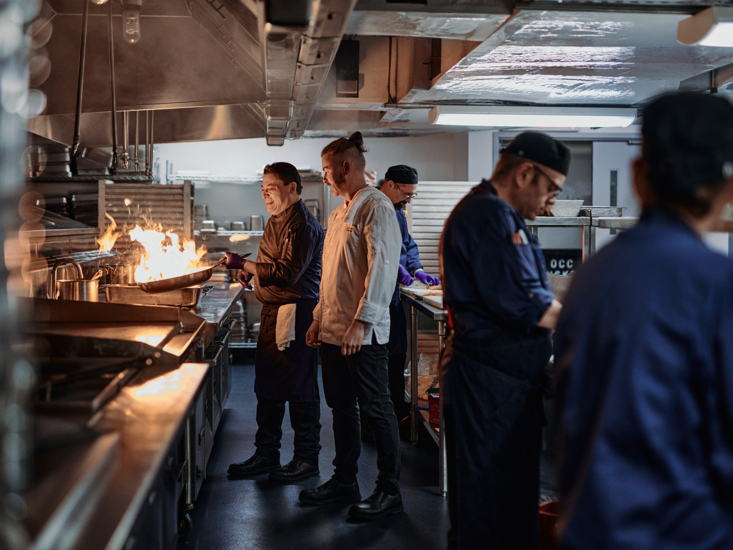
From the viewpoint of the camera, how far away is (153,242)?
3952mm

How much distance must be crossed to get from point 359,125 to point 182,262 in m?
2.51

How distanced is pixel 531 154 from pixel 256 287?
1923mm

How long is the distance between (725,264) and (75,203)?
5760mm

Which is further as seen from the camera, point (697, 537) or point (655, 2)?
point (655, 2)

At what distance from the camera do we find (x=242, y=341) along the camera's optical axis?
20.8 feet

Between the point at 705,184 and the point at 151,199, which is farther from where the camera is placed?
the point at 151,199

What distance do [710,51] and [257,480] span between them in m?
3.16

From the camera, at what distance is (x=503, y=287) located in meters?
1.86

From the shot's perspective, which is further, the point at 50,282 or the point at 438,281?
the point at 438,281

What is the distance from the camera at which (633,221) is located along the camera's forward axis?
2502 mm

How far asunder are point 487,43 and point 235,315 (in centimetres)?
428

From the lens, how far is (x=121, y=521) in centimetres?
93

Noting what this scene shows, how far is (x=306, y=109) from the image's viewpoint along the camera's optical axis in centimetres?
375

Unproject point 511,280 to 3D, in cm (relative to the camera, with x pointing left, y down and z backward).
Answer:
(-45, 2, -185)

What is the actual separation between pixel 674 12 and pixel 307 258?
2.00m

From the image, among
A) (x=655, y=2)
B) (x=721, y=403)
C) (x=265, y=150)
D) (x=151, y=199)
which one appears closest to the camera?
(x=721, y=403)

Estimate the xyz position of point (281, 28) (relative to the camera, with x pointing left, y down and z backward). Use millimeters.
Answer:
(263, -762, -1883)

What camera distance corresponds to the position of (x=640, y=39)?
262 cm

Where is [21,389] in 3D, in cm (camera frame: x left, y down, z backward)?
(44, 15, -78)

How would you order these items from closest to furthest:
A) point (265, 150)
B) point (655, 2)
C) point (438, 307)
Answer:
point (655, 2), point (438, 307), point (265, 150)

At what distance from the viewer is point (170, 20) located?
3.46 metres

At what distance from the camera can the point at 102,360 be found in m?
1.74
